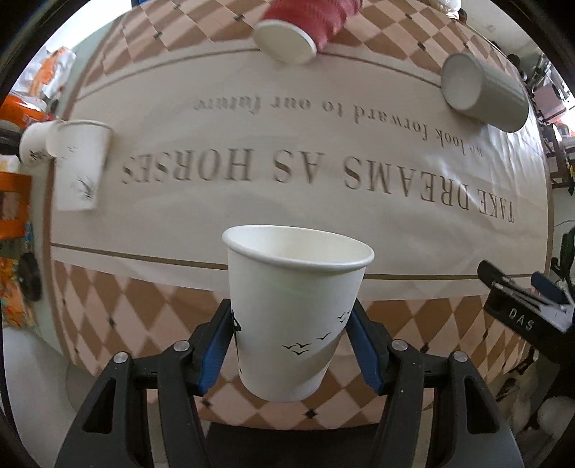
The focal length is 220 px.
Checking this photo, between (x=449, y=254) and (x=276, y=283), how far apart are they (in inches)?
8.10

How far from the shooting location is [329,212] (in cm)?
18.3

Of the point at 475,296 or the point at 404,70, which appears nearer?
the point at 404,70

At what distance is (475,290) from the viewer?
0.191 meters

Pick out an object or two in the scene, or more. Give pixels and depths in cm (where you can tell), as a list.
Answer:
- tablecloth [287, 201]: 18.2 cm
- red cup [306, 25]
- grey cup [482, 91]

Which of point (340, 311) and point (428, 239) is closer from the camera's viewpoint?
point (340, 311)

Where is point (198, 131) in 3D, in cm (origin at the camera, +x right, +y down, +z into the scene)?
(-8.5, -10.5, 17.6)

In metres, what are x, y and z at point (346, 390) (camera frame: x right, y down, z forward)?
(0.063, 0.158, 0.197)

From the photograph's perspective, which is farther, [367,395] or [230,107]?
[367,395]

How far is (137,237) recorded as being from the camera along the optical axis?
0.601 feet

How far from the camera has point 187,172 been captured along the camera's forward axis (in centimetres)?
17.9

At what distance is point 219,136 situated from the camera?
177mm

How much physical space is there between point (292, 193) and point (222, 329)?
0.414ft

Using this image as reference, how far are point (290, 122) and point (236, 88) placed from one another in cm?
6.9

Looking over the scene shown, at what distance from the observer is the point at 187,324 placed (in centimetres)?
19.0

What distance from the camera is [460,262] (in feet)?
0.616

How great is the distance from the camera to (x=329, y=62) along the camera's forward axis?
17.1 cm

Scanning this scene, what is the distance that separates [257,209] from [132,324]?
0.190 meters
